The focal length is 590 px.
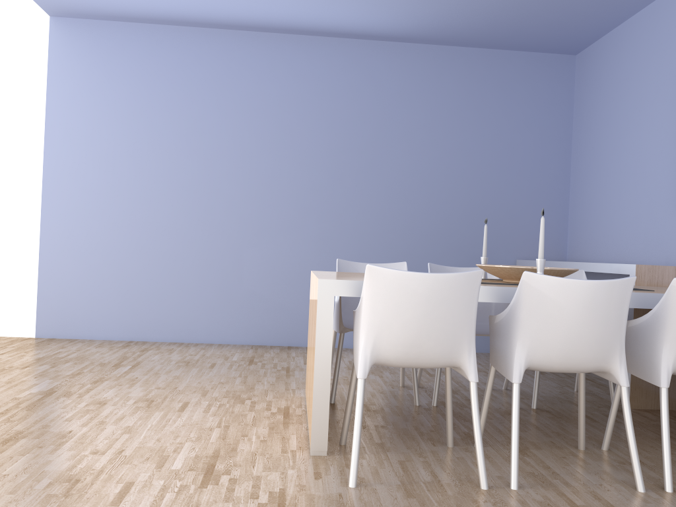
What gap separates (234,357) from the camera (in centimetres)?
444

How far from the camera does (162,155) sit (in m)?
4.98

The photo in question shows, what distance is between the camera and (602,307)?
217cm

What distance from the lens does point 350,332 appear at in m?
5.11

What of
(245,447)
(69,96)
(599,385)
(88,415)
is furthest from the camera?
(69,96)

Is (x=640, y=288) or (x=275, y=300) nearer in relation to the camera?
(x=640, y=288)

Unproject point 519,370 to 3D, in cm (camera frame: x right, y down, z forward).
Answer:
(69, 45, 223)

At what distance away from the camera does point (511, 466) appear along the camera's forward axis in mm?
2152

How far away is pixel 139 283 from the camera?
16.3ft

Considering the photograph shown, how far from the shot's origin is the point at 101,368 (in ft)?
12.6

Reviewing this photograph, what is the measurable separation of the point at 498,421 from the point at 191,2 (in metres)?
3.72

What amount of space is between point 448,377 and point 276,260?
9.09 feet

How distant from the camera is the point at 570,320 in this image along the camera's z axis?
217 cm

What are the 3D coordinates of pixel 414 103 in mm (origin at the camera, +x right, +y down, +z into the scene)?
(670, -1319, 5143)

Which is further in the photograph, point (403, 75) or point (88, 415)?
point (403, 75)

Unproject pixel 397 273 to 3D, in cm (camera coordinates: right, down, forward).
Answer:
(21, 7, 211)

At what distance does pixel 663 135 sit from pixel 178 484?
371cm

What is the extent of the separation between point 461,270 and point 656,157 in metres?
1.61

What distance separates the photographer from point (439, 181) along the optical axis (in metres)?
5.16

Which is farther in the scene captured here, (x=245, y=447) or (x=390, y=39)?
(x=390, y=39)

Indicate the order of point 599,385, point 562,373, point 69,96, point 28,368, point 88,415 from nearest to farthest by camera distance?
point 88,415, point 28,368, point 599,385, point 562,373, point 69,96

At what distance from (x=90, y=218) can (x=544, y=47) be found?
164 inches

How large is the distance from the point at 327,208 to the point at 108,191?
1.85 metres
